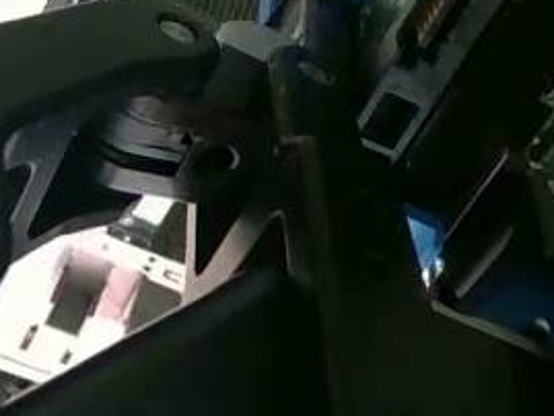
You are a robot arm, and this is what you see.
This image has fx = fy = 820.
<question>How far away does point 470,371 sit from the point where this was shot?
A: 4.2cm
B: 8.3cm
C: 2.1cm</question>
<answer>B</answer>
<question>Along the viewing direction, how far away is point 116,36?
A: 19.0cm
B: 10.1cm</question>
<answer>B</answer>
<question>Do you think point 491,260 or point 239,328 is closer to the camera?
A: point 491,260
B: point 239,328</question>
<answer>B</answer>
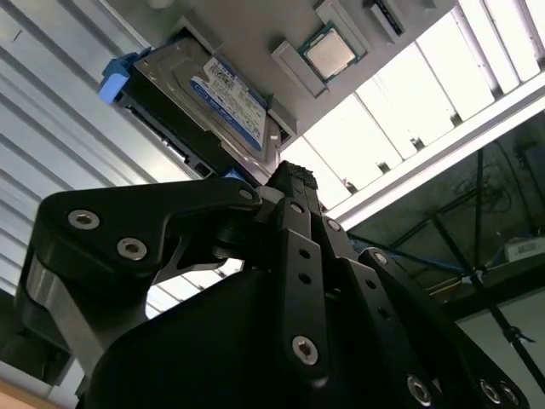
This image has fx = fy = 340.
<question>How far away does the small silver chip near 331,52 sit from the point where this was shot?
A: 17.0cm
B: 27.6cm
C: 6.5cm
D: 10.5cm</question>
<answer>B</answer>
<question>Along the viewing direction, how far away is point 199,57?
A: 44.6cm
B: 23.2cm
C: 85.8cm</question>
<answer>B</answer>
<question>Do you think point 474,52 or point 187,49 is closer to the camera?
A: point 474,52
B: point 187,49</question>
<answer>B</answer>
